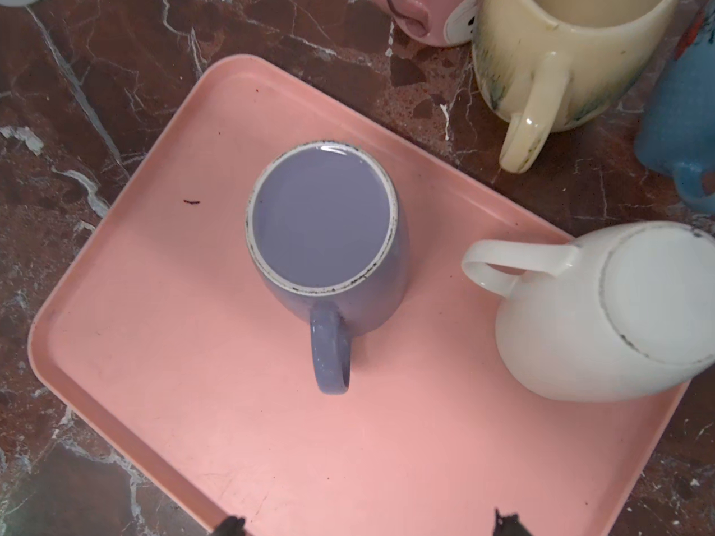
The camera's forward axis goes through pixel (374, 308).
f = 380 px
What is the vector from the point where the gripper's fingertips close together to the purple mug? Camera axes: x right, y up, z backward. Unit: mm.
Answer:
-16, 88, -85
